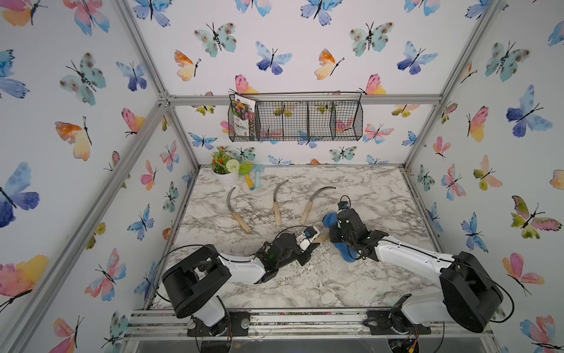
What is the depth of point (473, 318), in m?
0.43
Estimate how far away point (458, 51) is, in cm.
82.4
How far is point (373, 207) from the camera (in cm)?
105.9
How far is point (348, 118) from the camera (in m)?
1.00
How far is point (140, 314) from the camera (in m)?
0.78
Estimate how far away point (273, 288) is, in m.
0.83
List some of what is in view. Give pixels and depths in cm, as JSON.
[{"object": "colourful booklet in basket", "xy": [243, 108], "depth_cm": 89.1}, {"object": "black wire basket", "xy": [339, 115], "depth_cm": 98.6}, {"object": "potted artificial plant", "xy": [225, 168], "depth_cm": 102.5}, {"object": "green yellow toy brush", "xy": [245, 169], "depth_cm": 119.7}]
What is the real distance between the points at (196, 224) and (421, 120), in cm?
114.6
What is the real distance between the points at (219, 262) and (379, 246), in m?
0.41
